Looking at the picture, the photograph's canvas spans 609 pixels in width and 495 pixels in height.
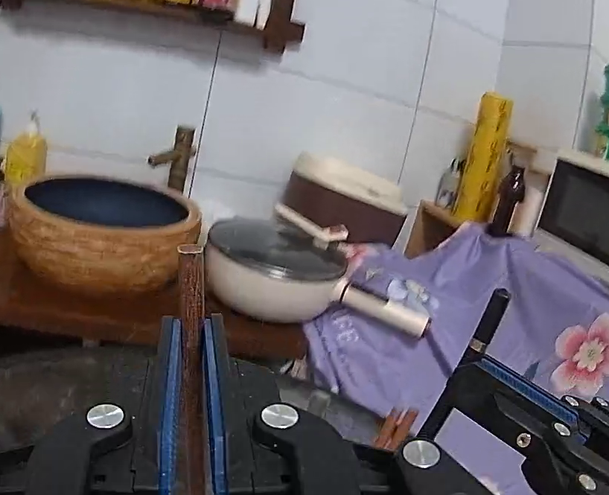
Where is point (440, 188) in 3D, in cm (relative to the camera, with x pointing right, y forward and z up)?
(43.3, 138.8, 17.4)

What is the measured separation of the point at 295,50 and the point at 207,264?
0.611 meters

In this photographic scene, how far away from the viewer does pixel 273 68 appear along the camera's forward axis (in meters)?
1.099

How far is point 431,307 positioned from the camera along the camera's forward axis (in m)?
0.898

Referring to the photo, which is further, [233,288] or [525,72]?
[525,72]

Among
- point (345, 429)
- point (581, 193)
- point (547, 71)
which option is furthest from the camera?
point (547, 71)

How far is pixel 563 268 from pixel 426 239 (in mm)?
504

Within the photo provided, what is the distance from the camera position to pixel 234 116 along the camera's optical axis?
3.642ft

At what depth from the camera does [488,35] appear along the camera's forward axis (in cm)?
127.4

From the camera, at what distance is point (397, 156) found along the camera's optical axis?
131.2 cm

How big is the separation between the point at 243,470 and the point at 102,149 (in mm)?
1105

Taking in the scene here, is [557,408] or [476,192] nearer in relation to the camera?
[557,408]

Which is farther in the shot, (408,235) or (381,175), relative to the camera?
(408,235)

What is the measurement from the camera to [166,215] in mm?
957

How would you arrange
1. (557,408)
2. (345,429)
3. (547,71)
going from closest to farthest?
(557,408), (345,429), (547,71)

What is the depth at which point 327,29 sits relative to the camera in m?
1.109

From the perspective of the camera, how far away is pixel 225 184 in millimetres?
1167

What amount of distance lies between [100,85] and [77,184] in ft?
0.850

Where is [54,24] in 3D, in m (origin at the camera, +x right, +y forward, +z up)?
(-0.573, 0.873, 0.534)

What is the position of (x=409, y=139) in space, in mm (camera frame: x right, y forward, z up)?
(321, 1307, 308)

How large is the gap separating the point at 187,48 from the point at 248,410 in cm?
108.9

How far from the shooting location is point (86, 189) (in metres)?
0.941

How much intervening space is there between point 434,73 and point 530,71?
0.316m
